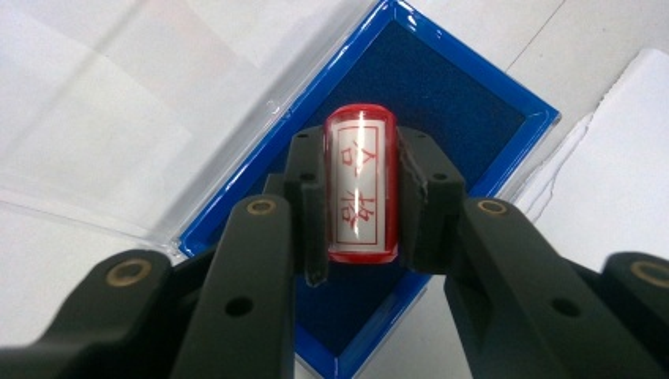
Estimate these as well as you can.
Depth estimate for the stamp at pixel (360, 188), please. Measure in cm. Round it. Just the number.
10
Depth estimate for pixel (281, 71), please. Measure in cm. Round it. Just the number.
15
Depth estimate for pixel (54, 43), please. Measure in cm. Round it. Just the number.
16
